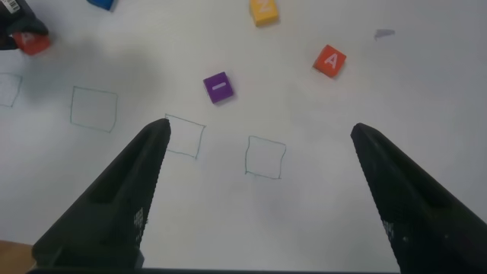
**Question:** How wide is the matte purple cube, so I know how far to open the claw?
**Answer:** 2.8 centimetres.

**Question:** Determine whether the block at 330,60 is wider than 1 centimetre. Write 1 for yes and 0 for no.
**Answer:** 1

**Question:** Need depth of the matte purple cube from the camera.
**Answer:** 30.6 centimetres.

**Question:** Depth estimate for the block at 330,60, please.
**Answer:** 31.3 centimetres.

